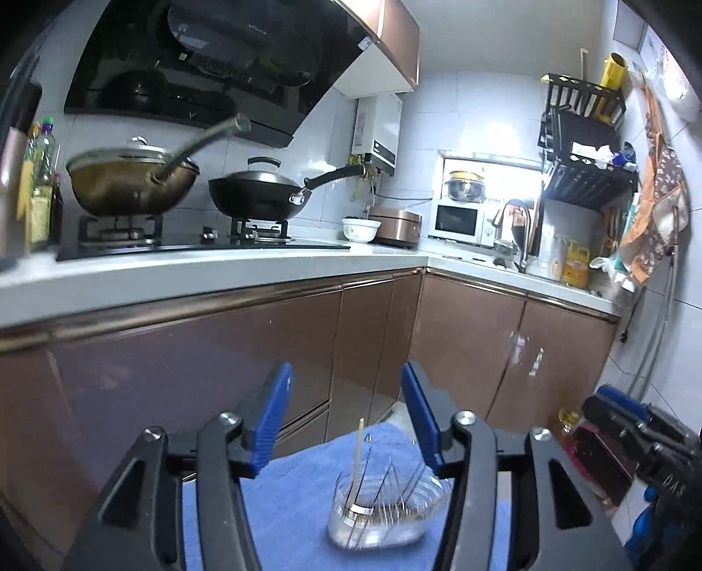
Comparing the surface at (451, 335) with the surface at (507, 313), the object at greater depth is the surface at (451, 335).
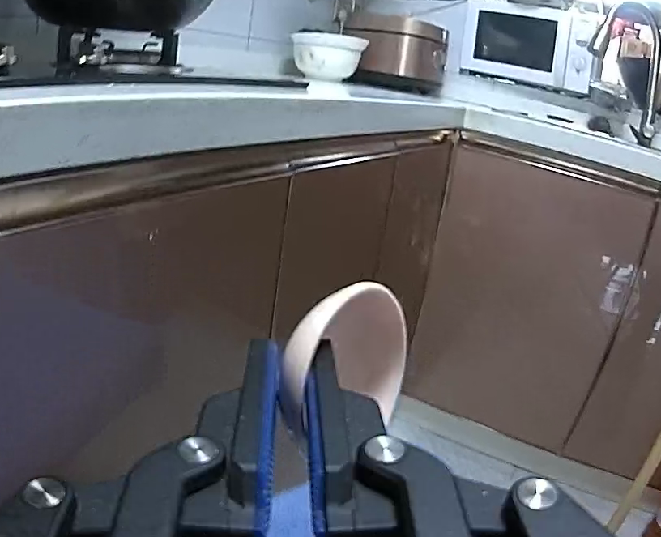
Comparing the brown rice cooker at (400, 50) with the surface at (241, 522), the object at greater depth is the brown rice cooker at (400, 50).
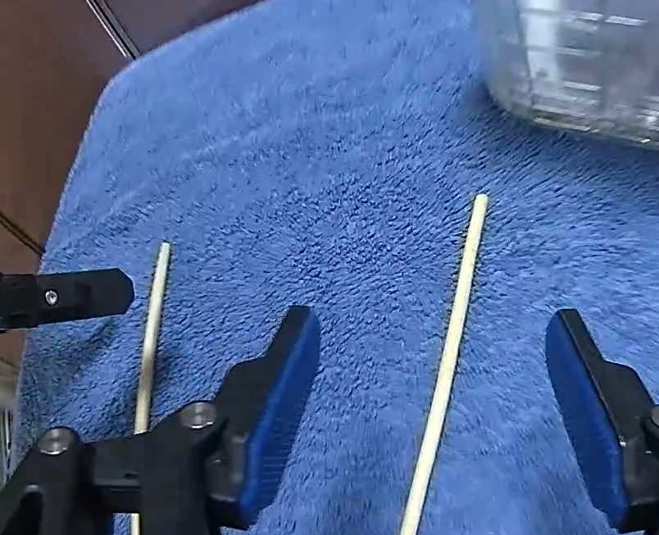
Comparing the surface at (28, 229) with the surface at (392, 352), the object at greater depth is the surface at (28, 229).
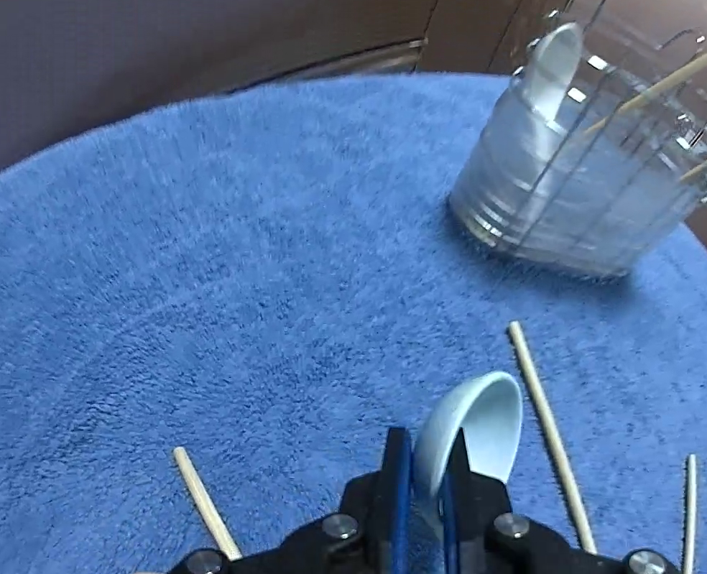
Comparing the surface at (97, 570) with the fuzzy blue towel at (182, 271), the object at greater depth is the fuzzy blue towel at (182, 271).
